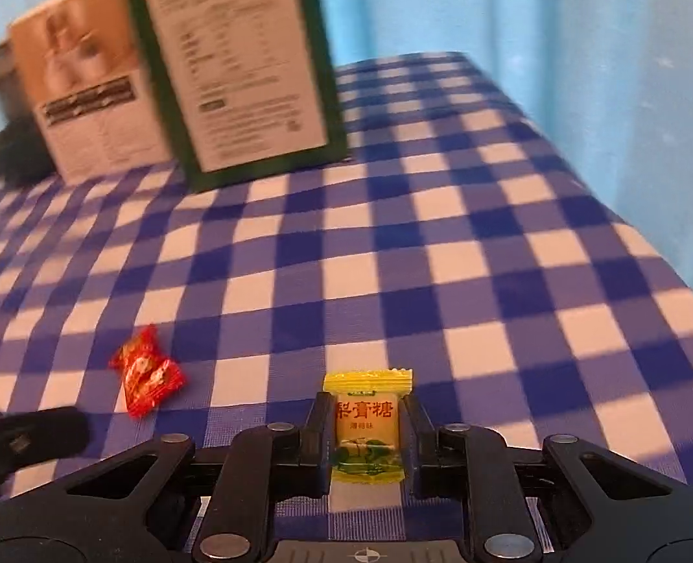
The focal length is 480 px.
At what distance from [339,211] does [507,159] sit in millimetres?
123

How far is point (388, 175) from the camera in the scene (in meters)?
0.33

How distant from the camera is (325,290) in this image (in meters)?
0.25

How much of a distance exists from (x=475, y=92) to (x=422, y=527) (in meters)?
0.39

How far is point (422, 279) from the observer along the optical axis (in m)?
0.25

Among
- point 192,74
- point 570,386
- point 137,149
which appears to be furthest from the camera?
point 137,149

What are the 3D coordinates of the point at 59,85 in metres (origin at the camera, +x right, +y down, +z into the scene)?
(-0.269, -0.183, 0.368)

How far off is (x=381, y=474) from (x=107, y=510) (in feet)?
0.28

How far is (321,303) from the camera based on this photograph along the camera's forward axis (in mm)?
249

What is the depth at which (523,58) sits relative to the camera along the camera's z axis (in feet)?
1.88

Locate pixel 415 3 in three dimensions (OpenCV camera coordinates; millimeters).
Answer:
(79, -335, 512)

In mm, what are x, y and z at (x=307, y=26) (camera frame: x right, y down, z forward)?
(-26, -165, 284)

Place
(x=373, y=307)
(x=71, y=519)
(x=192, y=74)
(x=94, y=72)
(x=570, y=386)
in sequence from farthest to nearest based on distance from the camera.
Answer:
(x=94, y=72) → (x=192, y=74) → (x=373, y=307) → (x=570, y=386) → (x=71, y=519)

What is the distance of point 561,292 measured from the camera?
22.6 cm

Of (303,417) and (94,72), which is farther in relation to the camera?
(94,72)

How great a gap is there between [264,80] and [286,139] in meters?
0.05

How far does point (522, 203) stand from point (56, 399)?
0.965 feet

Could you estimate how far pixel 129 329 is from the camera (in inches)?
10.19

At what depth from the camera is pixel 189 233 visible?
0.31 metres

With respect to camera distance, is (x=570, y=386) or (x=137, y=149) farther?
(x=137, y=149)

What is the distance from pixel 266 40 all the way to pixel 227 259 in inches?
5.71

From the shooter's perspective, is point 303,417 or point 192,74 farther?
point 192,74

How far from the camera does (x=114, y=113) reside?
38.9cm
